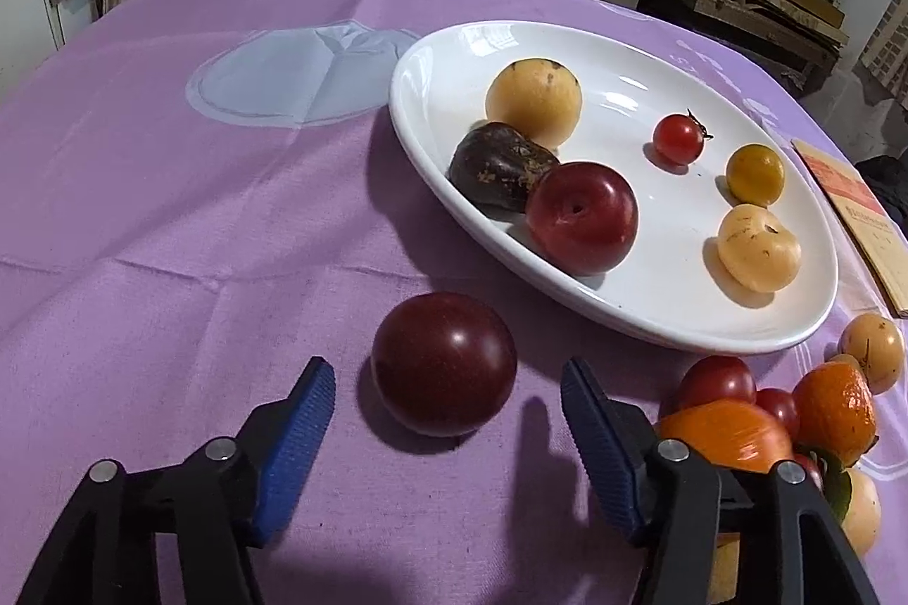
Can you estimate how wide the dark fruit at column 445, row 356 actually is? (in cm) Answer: 3.8 cm
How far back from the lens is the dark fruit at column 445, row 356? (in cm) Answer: 10.3 cm
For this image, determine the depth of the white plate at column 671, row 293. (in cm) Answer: 16.3 cm
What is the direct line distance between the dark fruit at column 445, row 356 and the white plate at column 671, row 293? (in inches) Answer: 4.4 in
